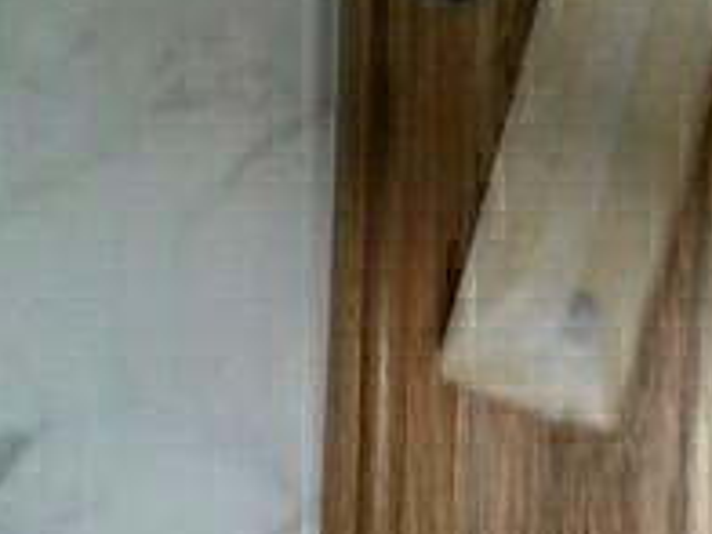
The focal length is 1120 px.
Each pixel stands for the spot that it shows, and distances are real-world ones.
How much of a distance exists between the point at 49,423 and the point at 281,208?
0.072 m

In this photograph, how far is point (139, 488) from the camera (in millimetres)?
256

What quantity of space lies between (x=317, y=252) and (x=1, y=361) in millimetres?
78

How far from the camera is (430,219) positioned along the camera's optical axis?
8.74 inches

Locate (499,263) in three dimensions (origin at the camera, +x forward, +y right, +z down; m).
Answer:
(0.207, 0.026, -0.001)

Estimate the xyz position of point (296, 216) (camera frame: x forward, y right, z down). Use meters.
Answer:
(0.245, -0.013, -0.011)

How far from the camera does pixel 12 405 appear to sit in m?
0.266

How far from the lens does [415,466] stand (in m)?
0.221

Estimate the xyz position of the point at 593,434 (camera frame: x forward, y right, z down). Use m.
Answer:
(0.210, 0.045, 0.032)

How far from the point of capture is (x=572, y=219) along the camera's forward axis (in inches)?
7.97

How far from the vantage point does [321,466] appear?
0.242 meters

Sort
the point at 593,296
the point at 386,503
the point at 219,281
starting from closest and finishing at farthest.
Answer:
the point at 593,296 → the point at 386,503 → the point at 219,281

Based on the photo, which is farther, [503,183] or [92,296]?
[92,296]

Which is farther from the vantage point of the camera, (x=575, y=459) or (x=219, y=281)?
(x=219, y=281)

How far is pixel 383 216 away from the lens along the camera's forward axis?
0.226 meters

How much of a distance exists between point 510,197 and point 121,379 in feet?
0.332

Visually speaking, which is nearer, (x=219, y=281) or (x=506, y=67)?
(x=506, y=67)

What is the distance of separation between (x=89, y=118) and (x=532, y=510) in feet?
0.429

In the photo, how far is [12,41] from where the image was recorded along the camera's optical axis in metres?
0.268

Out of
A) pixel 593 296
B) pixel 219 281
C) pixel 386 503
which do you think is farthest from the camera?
pixel 219 281

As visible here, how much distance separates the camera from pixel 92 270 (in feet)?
0.854

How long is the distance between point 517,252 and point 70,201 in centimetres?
10.8

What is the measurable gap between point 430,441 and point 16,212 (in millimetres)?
111
